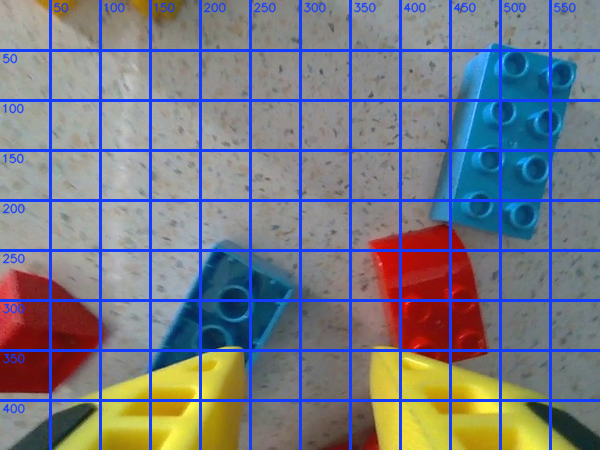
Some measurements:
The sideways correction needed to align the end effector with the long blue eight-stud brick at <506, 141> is 70 mm right.
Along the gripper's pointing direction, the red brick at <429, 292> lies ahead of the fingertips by 38 mm.
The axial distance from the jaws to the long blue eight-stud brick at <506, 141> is 59 mm.
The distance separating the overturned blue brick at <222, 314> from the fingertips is 45 mm.
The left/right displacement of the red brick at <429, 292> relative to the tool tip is 44 mm right.
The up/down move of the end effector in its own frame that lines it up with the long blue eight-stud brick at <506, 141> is 44 mm up.
